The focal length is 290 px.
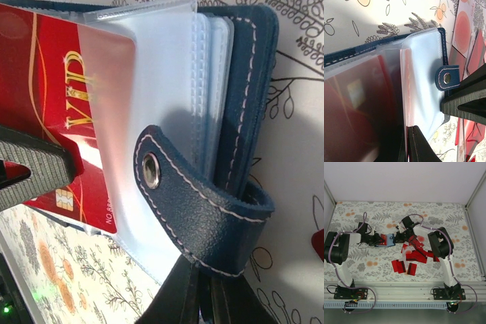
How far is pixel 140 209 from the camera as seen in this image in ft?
0.359

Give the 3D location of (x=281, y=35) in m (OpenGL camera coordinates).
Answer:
(0.027, 0.029, -0.063)

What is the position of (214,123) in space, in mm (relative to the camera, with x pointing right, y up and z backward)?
(13, 9, -69)

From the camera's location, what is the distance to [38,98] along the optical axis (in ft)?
0.386

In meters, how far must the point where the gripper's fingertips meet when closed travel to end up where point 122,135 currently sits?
0.054

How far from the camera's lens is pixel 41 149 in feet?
0.387

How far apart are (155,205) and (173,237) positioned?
0.033 feet

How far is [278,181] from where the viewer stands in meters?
0.071

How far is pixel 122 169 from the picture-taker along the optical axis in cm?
11.1

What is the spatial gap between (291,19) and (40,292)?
1.199ft

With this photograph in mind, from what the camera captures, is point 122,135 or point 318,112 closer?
point 318,112

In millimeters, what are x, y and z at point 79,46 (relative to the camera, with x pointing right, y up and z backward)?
(-27, 39, -103)

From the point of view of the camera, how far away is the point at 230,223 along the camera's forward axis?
0.197ft

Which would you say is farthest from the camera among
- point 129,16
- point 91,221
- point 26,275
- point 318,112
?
point 26,275

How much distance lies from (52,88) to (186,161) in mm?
69

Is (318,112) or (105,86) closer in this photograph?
(318,112)

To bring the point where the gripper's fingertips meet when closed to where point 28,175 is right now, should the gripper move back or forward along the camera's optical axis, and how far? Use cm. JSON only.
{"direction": "forward", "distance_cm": 3.2}

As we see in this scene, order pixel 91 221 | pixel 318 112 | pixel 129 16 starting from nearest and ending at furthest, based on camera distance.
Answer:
pixel 318 112 < pixel 129 16 < pixel 91 221

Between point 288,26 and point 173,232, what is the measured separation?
0.183 feet

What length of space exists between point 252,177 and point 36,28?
0.290 feet

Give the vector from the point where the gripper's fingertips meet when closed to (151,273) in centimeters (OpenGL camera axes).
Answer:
(-2.0, -1.0, -2.4)

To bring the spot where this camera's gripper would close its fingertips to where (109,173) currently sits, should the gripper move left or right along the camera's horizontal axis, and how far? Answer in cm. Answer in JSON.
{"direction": "left", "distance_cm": 3.5}

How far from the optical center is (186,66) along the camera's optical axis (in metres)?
0.072

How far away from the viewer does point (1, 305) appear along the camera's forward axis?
16.63 inches

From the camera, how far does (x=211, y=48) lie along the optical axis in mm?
65

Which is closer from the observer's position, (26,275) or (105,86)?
(105,86)

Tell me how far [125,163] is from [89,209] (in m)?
0.034
